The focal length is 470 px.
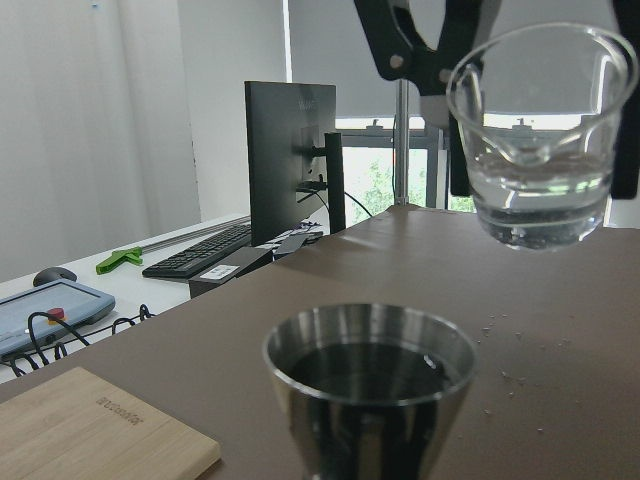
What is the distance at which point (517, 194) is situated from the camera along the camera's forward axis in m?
0.152

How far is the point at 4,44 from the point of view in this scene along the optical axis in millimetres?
2182

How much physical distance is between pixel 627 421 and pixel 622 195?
394mm

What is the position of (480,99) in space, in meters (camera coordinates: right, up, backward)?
(0.052, 0.046, -0.151)

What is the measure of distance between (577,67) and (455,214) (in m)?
1.157

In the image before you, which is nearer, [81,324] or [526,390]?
[526,390]

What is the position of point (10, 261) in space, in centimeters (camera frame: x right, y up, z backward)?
(-154.9, -9.4, -231.5)

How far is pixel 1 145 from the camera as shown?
7.296 feet

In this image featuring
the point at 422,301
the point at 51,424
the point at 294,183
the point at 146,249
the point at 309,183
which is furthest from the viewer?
the point at 146,249

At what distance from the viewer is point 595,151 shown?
140mm

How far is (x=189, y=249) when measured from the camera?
4.260ft

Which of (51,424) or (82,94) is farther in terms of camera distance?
(82,94)

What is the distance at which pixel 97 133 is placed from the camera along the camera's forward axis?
8.286 ft

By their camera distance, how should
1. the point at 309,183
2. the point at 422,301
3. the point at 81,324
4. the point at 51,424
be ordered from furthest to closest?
1. the point at 309,183
2. the point at 81,324
3. the point at 422,301
4. the point at 51,424

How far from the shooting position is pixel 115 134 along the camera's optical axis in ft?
7.914

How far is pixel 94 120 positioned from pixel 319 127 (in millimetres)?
1839

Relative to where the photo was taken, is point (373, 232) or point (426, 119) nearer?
point (426, 119)

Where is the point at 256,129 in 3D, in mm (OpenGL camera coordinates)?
(-122, 215, -883)

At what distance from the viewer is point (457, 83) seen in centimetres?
14.9

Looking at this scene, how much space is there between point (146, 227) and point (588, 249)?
225.4cm

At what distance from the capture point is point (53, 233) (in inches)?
97.67

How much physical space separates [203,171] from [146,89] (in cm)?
49.7

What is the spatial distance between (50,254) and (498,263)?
2.396 meters
